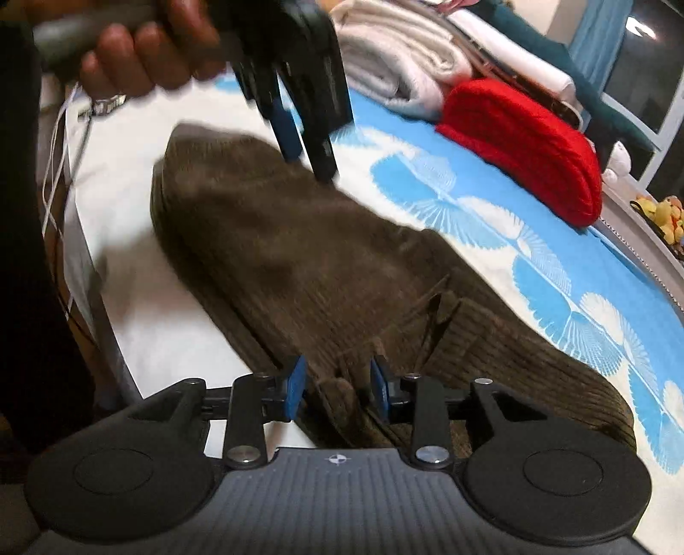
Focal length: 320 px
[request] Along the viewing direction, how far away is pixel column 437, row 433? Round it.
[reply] It's roughly 6 cm from the lens.
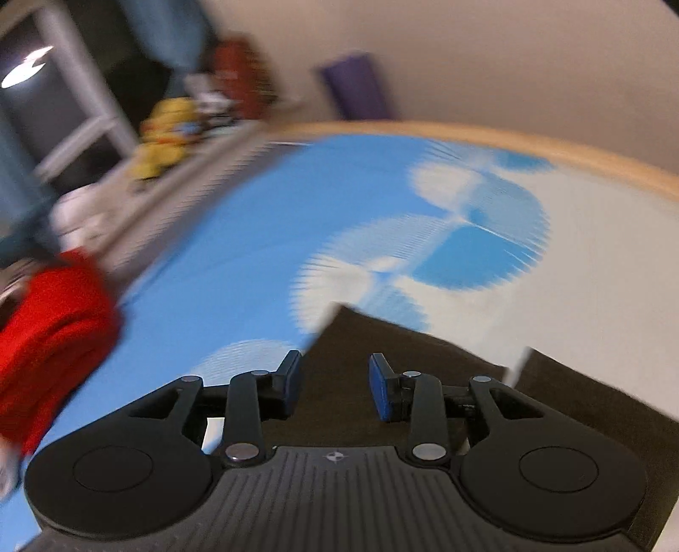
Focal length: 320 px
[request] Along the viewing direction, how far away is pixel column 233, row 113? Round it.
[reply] It's roughly 121 cm from the lens.
